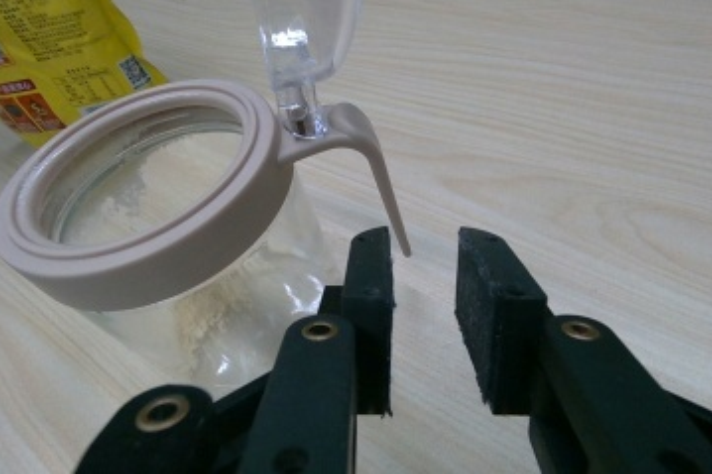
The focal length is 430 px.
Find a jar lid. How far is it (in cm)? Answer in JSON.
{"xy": [114, 274], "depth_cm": 9.7}
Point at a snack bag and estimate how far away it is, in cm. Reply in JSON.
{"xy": [54, 62], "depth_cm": 25.8}
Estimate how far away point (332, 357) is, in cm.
6.4
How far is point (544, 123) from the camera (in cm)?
24.5
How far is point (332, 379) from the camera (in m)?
0.060
